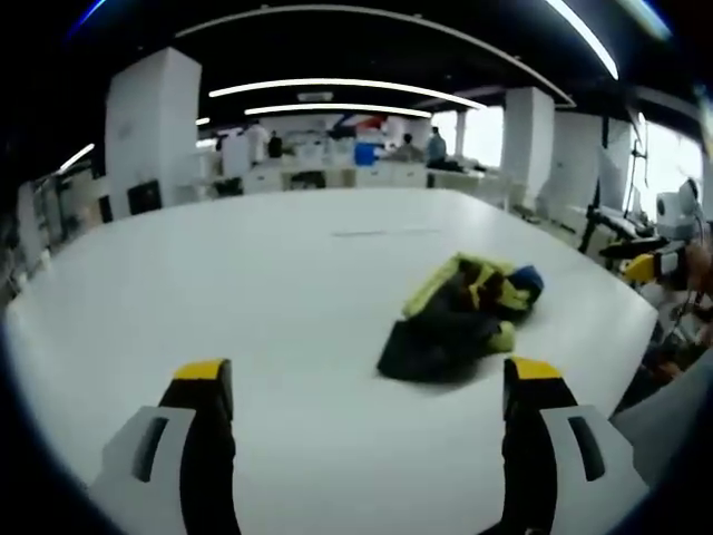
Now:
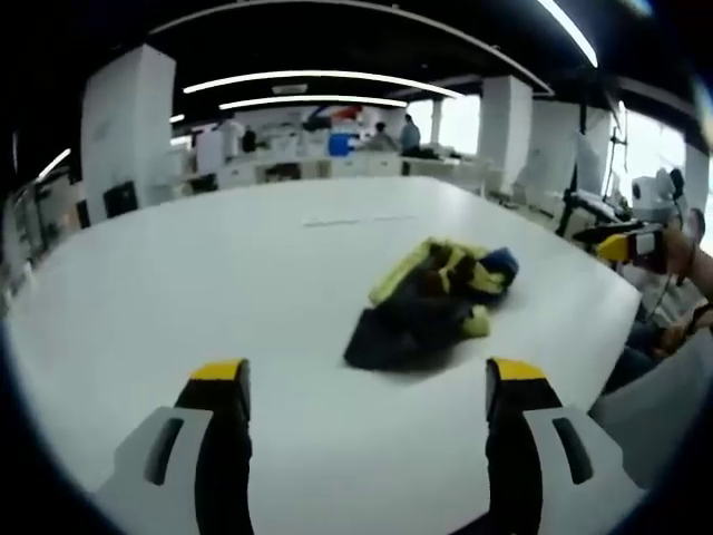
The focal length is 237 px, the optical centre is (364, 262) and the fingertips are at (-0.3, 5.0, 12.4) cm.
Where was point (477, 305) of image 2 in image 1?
[504, 321]
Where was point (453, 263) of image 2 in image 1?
[483, 279]
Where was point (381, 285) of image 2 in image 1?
[414, 299]
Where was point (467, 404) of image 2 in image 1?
[490, 415]
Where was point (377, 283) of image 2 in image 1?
[410, 297]
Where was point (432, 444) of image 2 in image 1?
[456, 452]
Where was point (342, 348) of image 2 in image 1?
[375, 359]
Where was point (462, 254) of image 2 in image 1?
[492, 271]
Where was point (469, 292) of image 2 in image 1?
[497, 308]
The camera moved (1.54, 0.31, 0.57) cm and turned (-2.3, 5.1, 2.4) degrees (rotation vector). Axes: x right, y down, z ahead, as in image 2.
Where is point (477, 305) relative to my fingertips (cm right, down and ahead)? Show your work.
In image 1: (504, 321)
Lens distortion: too large to triangulate
Estimated depth ≈ 26.8 cm
Right of the camera ≈ 13.9 cm
Down from the camera ≈ 5.4 cm
Offset = (right, down, depth) - fingertips = (13.9, 5.4, 26.8) - (-0.3, 5.0, 12.4) = (14.2, 0.4, 14.4) cm
Between the fingers? no
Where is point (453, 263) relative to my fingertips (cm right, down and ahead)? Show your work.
In image 1: (483, 279)
Lens distortion: small
Corrected for the turn = (483, 279) rotated by (2.3, -5.1, -2.4) degrees = (458, 265)
Disparity in x = 458 - 453 = 5 px, too small to triangulate
Estimated depth ≈ 28.6 cm
Right of the camera ≈ 11.3 cm
Down from the camera ≈ 0.2 cm
Offset = (right, down, depth) - fingertips = (11.3, 0.2, 28.6) - (-0.3, 5.0, 12.4) = (11.6, -4.8, 16.2) cm
Between the fingers? no
